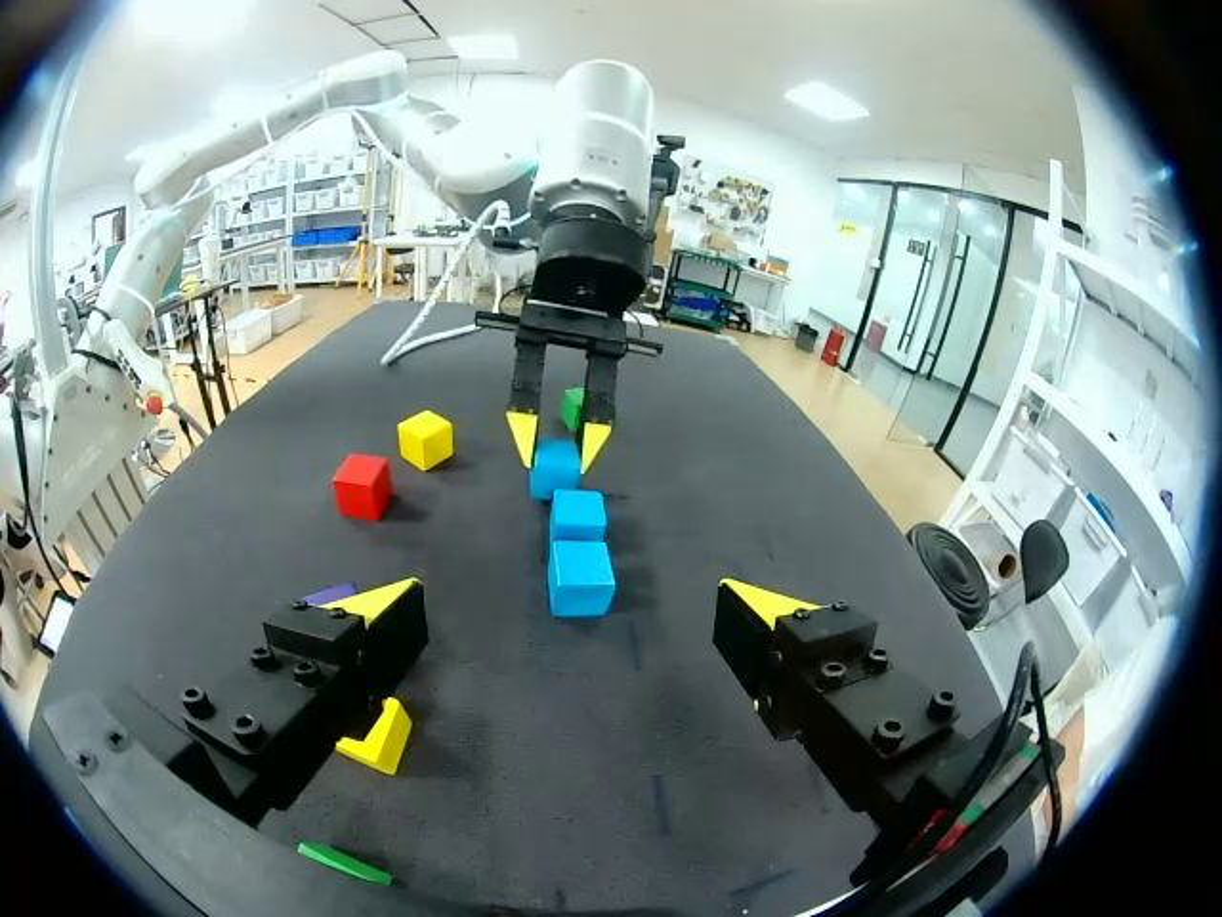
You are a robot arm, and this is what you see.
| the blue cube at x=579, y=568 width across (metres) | 0.03 |
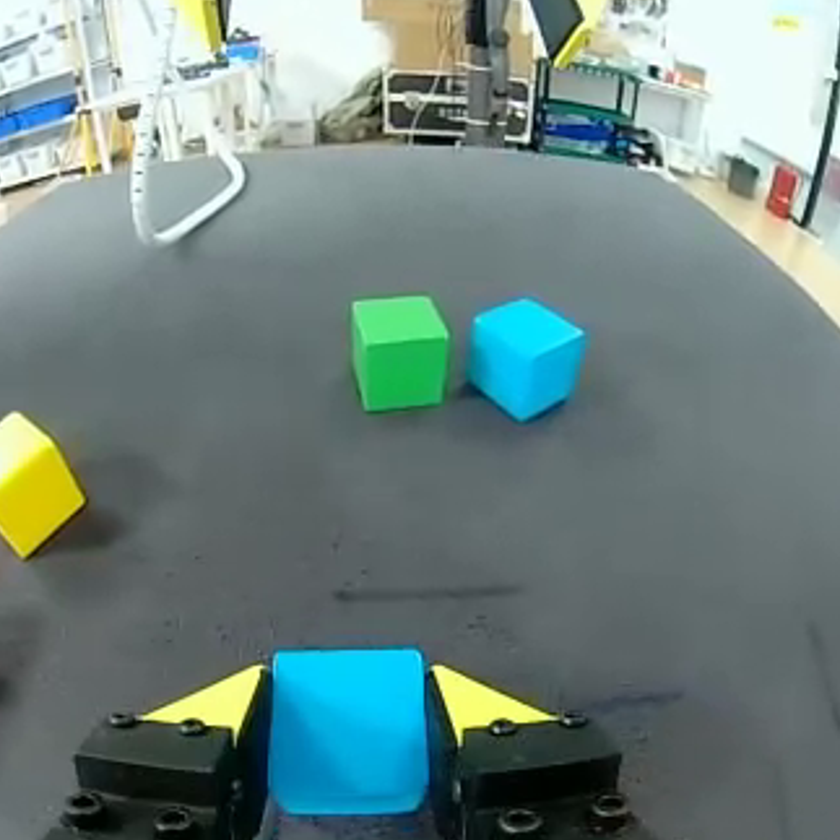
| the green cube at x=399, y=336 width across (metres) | 0.03 |
